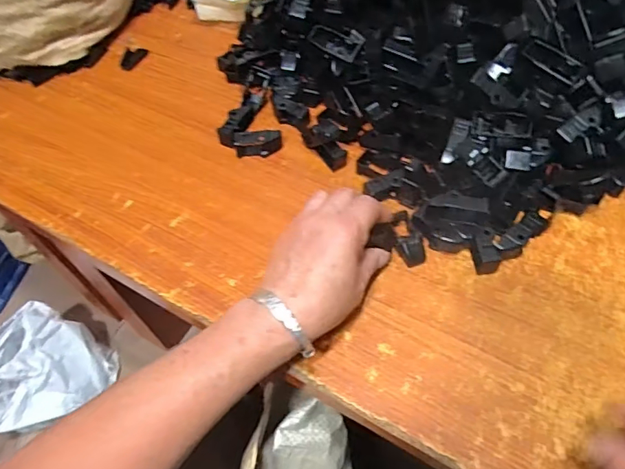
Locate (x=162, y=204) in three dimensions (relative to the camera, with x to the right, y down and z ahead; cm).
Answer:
(-15.0, -3.0, 48.0)

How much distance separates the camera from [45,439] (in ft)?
0.911

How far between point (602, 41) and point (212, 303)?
1.341 ft

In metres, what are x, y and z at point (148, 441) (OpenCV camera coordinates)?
(-0.096, 0.121, 0.281)

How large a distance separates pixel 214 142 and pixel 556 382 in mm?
397

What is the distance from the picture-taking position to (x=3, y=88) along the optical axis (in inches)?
23.73

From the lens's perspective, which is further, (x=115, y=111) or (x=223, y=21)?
(x=223, y=21)

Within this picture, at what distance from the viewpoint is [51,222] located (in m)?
0.475

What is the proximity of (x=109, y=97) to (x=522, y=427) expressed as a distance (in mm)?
559

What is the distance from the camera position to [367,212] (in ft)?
1.213

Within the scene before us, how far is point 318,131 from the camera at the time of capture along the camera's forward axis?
477 mm

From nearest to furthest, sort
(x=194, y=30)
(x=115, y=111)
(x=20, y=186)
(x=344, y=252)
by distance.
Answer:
1. (x=344, y=252)
2. (x=20, y=186)
3. (x=115, y=111)
4. (x=194, y=30)

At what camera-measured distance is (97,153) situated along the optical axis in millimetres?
541

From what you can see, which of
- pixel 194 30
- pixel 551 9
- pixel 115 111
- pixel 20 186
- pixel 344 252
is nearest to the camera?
pixel 344 252

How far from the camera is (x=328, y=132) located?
476 mm

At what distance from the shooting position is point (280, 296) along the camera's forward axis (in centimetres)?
33.7

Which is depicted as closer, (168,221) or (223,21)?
(168,221)

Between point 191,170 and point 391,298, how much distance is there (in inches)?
9.84

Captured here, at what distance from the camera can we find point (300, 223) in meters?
0.373

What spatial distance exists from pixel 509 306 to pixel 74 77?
0.570 meters

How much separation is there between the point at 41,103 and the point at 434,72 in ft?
1.528

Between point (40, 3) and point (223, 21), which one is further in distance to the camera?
point (223, 21)

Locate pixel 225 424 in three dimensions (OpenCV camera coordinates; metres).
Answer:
(-0.089, 0.196, 0.496)
